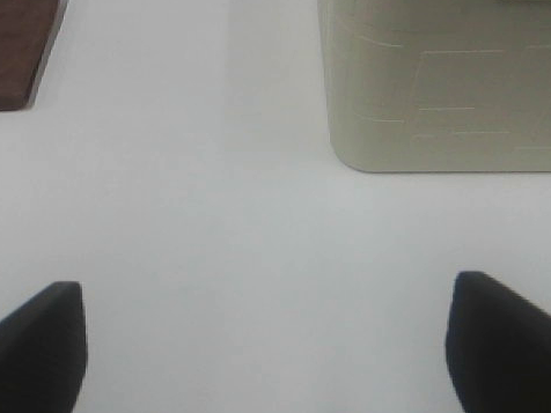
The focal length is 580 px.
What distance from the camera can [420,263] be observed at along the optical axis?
39.7 centimetres

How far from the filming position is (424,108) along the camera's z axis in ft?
1.229

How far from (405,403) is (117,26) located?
0.414m

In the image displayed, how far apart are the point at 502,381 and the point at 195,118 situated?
40.1cm

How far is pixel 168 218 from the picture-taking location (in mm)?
417

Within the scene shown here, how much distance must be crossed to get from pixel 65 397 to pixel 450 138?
343mm

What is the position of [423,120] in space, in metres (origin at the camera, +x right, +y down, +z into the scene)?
(0.098, -0.057, 0.386)

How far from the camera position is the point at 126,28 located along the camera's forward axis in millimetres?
542

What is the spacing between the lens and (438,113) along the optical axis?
0.380 m

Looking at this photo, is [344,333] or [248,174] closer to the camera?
[344,333]

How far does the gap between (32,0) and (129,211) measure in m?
0.261

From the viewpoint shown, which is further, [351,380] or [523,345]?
[351,380]

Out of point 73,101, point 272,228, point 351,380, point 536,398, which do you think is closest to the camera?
point 536,398

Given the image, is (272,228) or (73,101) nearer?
(272,228)

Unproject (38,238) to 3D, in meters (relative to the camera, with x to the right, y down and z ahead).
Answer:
(-0.165, 0.022, 0.404)

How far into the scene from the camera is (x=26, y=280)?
1.265 ft

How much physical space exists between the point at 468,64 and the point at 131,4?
1.183 ft

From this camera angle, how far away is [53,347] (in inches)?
4.06

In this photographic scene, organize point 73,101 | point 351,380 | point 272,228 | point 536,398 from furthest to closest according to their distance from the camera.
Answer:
1. point 73,101
2. point 272,228
3. point 351,380
4. point 536,398

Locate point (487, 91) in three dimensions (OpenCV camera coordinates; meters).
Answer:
(0.132, -0.071, 0.360)

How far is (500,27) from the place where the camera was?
0.314 metres

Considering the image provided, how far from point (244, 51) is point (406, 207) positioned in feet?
0.702

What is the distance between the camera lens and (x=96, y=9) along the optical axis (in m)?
0.557
